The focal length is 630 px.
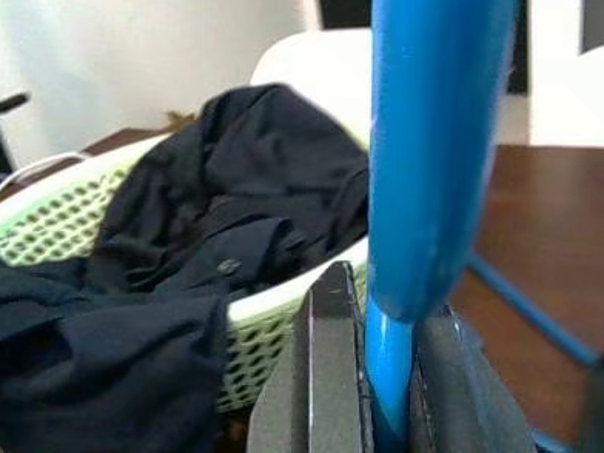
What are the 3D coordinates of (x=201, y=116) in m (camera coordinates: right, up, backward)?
(-0.076, 0.084, -0.475)

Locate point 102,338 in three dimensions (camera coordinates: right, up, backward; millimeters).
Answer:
(-71, -40, -229)

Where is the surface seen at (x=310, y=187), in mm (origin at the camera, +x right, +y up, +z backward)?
(6, 28, -436)

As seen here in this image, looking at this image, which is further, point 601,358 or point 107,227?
point 107,227

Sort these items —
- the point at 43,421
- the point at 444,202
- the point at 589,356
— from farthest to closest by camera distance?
the point at 589,356
the point at 43,421
the point at 444,202

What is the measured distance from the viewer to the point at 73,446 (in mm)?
235

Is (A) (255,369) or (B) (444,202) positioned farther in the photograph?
(A) (255,369)

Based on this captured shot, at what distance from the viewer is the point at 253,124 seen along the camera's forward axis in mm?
465

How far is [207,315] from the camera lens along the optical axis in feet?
0.784

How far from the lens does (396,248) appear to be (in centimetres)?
6.3

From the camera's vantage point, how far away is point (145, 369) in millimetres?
228

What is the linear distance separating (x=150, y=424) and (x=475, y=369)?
7.08 inches

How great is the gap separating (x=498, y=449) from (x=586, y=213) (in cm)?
44.6

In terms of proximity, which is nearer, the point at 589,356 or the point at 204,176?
the point at 589,356

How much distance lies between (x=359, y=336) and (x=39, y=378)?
0.183 m

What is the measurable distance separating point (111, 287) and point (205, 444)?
205mm

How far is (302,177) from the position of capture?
1.449 feet

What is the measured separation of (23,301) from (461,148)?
229 millimetres

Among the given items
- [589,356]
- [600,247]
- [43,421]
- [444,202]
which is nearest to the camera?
[444,202]

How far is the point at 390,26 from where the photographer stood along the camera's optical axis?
0.059 m

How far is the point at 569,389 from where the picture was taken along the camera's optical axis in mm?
312

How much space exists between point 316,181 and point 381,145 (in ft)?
1.227

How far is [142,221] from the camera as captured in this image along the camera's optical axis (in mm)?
474
